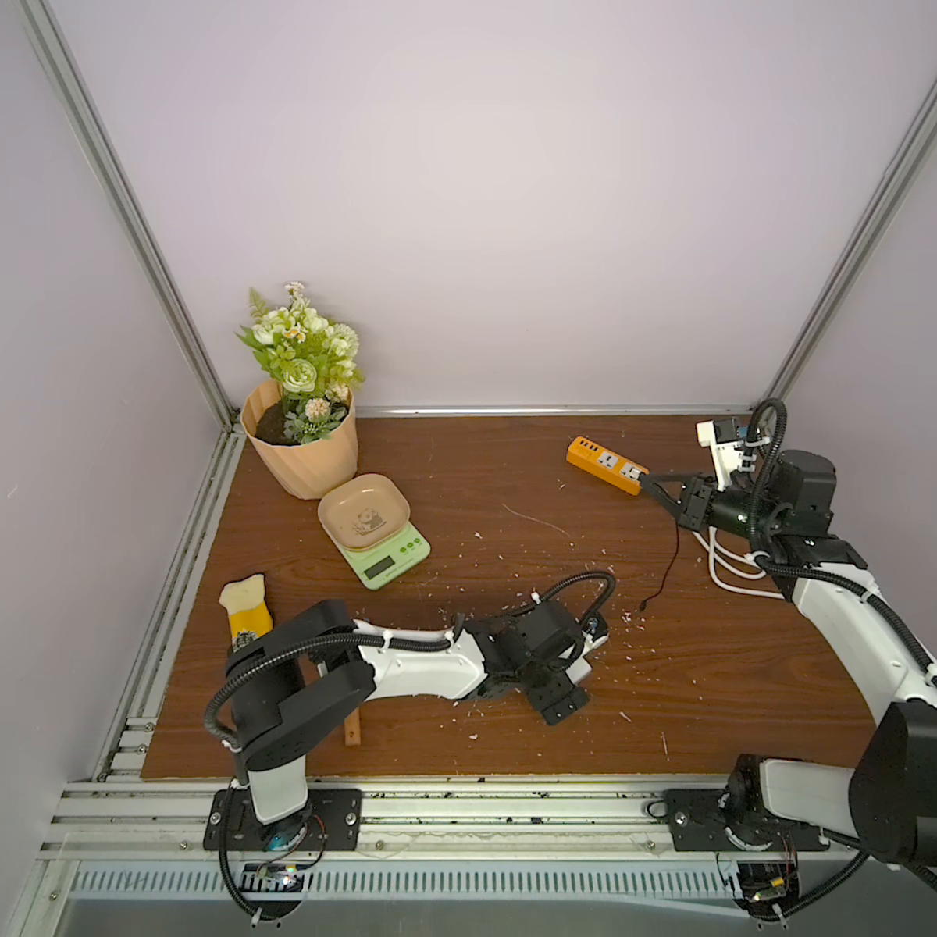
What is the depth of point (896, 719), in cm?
42.2
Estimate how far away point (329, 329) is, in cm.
94.3
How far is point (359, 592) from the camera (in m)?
0.96
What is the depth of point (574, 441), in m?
1.14
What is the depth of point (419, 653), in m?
0.55
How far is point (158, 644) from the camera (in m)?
0.94
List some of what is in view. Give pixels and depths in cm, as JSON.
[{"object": "beige panda scale bowl", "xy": [364, 510], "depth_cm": 102.9}, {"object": "beige flower pot", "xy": [328, 467], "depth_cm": 99.2}, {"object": "aluminium front rail frame", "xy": [404, 819], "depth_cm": 76.6}, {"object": "green white artificial flowers", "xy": [313, 360], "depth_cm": 94.0}]
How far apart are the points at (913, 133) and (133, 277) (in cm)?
122.9
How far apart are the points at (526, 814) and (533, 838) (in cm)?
2.9
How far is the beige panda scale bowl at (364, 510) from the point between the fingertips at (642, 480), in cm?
49.5
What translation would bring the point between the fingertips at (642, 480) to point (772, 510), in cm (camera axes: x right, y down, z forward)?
9.8, 2.9, -15.5
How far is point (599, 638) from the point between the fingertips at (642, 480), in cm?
22.5
